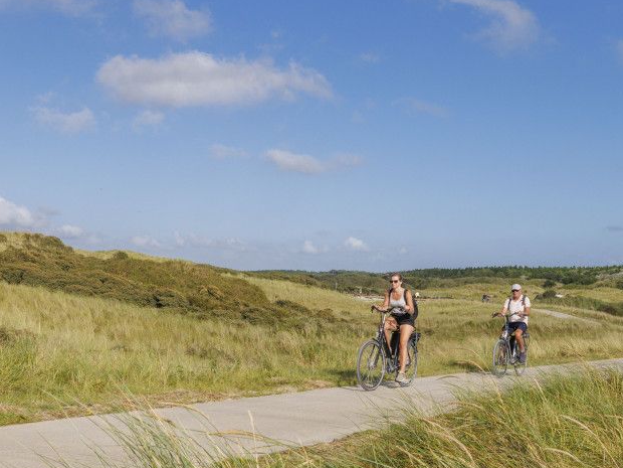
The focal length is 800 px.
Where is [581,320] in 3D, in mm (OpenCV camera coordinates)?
(15692, 5027, 45771)

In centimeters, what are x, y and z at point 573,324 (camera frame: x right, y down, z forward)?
(1252, 433, 3766)

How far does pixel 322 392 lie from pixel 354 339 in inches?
441

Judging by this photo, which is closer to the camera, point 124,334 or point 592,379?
point 592,379

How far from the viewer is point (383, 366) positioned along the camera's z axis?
492 inches

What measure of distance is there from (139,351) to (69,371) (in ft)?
12.7

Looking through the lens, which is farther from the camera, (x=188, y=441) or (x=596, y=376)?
(x=596, y=376)

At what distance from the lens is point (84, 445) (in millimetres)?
7018

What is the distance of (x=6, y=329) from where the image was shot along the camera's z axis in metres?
15.9

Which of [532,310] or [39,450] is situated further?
[532,310]

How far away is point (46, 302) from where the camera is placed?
2267cm

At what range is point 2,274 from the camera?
2655 cm

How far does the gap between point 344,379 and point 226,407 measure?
413 cm

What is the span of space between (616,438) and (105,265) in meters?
33.9

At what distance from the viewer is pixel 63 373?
37.5 ft

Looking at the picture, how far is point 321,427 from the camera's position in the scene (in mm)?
8294

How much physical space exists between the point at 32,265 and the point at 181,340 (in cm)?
1255

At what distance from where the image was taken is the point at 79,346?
14.7 meters

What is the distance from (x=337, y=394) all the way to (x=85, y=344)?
234 inches

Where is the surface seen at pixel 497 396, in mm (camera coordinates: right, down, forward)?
(1616, 1402, 6849)

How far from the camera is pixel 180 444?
15.8ft

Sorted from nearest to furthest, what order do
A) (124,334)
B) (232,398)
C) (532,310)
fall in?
(232,398) → (124,334) → (532,310)

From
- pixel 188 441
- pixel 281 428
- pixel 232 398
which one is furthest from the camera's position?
pixel 232 398
